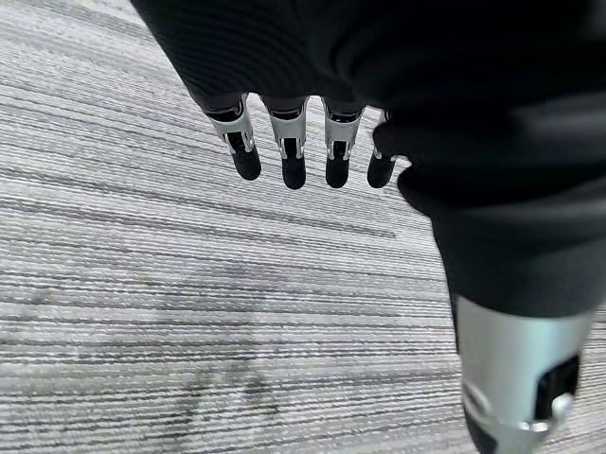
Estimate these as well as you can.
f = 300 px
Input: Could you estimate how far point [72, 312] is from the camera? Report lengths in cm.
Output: Approximately 23.5 cm.
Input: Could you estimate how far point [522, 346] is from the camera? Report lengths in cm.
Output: Approximately 6.4 cm.
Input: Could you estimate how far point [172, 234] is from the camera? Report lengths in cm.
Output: Approximately 30.4 cm.
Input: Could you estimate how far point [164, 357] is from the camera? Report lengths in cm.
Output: Approximately 24.5 cm.
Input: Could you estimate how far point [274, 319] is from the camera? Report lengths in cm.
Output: Approximately 30.3 cm.
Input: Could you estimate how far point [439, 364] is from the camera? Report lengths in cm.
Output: Approximately 36.1 cm.
